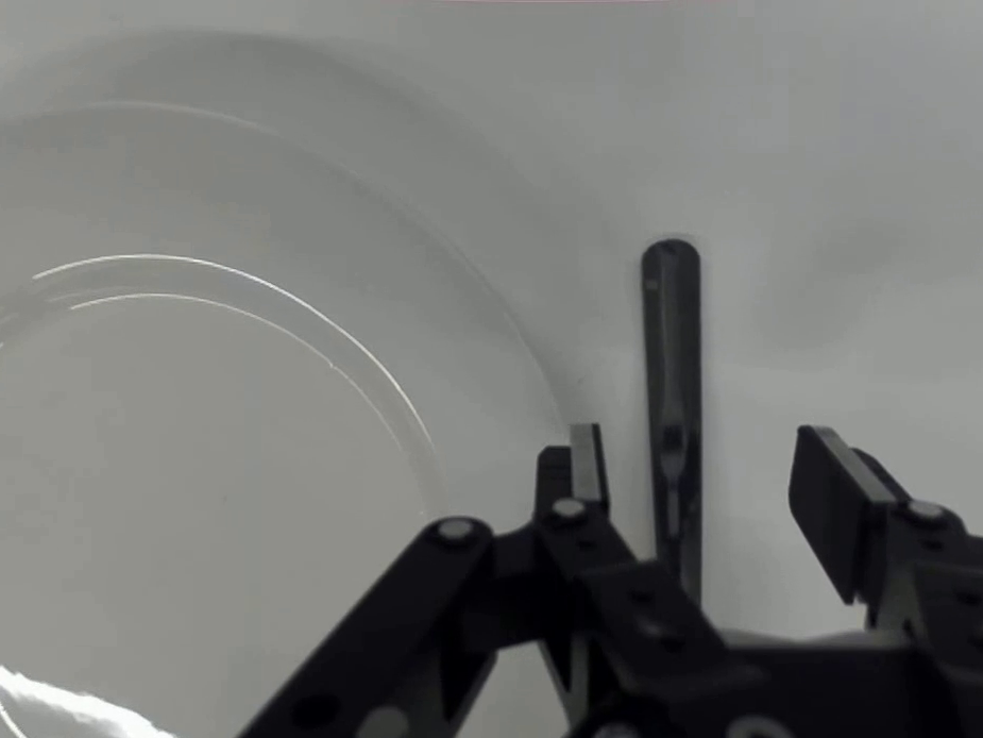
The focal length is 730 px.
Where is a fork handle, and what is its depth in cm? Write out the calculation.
Position in the image: (672, 330)
Edge pixels: (648, 422), (701, 421)
Size in pixels = √((701 − 648)² + (422 − 421)²) = 53 px
True size ≈ 1.4 cm
Distance = focal length × true size / size in pixels = 730 × 1.4 / 53 = 19.3 cm
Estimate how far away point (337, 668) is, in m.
0.087
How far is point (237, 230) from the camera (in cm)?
20.4
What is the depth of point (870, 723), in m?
0.078
